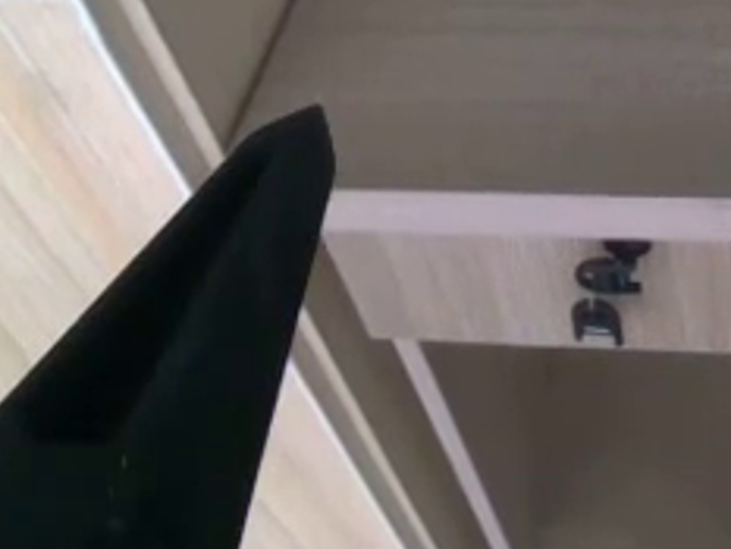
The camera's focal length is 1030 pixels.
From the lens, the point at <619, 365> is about 0.942 m away.
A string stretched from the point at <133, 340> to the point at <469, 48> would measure 0.385 m.
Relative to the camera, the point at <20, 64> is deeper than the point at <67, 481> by 0.331 m.
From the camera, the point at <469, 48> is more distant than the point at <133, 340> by 0.364 m.
